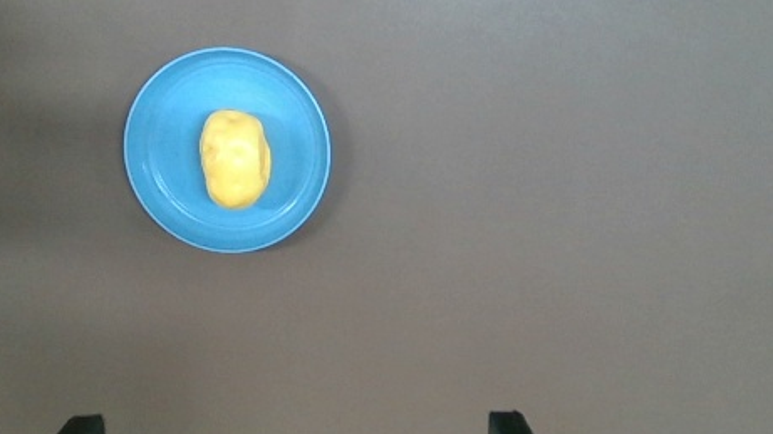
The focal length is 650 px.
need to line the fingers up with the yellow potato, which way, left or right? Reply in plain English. Looks like left.
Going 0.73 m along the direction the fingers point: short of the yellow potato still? no
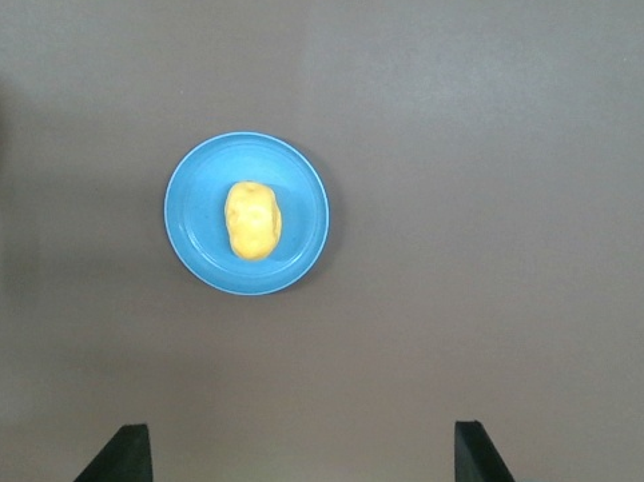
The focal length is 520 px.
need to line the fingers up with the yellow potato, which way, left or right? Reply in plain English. Looks like left.
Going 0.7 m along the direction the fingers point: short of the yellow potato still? no
